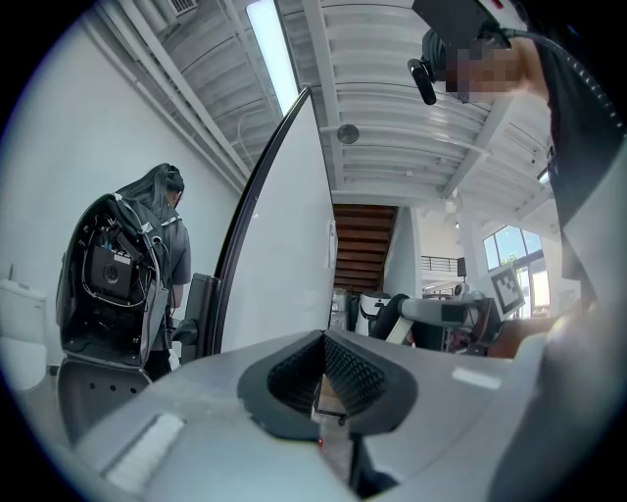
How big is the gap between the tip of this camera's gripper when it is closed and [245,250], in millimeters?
134

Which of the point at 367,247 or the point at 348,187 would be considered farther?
the point at 367,247

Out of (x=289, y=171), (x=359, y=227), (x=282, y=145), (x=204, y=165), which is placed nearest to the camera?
(x=282, y=145)

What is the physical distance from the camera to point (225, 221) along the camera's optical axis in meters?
1.931

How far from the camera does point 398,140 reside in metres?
1.320

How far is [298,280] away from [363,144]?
1839 millimetres

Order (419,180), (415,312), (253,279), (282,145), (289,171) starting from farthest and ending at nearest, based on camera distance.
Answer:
(419,180), (289,171), (282,145), (253,279), (415,312)

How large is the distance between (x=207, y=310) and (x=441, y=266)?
7430mm

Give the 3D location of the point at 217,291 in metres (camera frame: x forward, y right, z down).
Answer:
(0.131, -0.102, 0.039)

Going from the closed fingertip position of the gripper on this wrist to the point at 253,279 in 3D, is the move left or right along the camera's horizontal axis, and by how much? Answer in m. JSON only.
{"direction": "left", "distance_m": 0.100}

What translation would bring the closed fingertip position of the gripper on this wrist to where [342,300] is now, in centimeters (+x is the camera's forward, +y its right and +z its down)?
(231.3, 42.5, 74.1)

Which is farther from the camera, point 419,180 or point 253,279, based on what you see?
point 419,180

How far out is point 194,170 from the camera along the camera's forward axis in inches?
52.95

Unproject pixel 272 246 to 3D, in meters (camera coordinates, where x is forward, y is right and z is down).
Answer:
(0.253, -0.077, -0.013)

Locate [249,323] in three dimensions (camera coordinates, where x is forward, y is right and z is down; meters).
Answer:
(0.194, -0.099, 0.102)

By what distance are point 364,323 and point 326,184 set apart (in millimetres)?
2269

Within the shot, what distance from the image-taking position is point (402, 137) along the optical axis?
127.3cm

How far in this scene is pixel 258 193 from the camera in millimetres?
191

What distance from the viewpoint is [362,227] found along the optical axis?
2597mm

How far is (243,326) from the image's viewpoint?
18.0 cm

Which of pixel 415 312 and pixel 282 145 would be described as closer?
pixel 415 312

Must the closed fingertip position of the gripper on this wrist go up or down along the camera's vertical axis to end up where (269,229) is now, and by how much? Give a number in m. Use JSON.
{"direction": "up", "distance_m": 0.093}

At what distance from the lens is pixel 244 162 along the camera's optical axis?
1.683 meters

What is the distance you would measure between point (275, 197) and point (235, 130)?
2.139 metres

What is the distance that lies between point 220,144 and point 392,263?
3.205m

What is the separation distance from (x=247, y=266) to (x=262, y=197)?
0.101m

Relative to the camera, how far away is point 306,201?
1.357 feet
